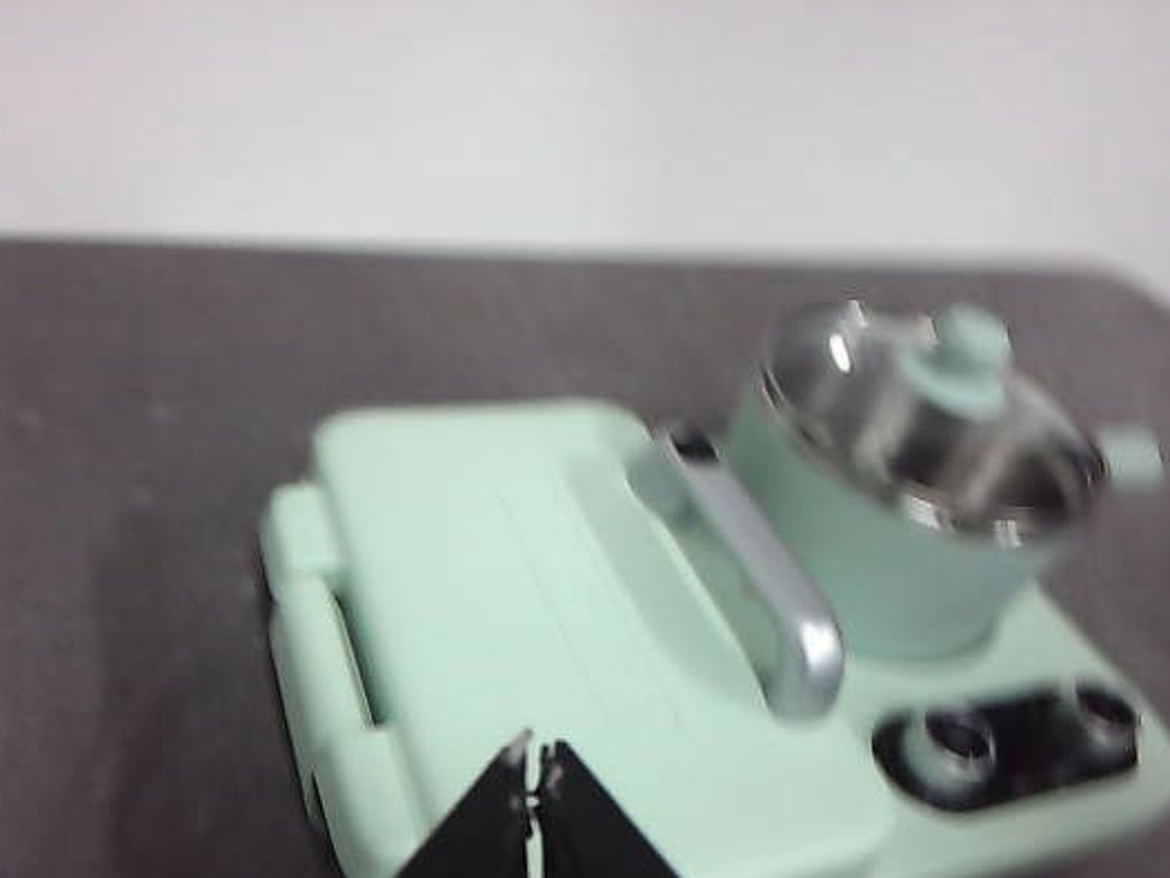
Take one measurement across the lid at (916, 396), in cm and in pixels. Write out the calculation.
Actual size ≈ 14.7 cm
Edge pixels: (796, 316), (1086, 509)
Apparent size = √((1086 - 796)² + (509 - 316)²) = 348 px
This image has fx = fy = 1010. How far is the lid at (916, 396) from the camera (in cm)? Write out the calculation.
Distance = focal length · actual size / apparent size = 1010 · 14.7 / 348 = 42.7 cm
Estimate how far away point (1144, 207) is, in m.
1.017
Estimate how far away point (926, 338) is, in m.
0.449
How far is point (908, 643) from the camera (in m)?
0.435
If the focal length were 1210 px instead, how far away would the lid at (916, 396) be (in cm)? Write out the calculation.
Distance = focal length · actual size / apparent size = 1210 · 14.7 / 348 = 51.1 cm
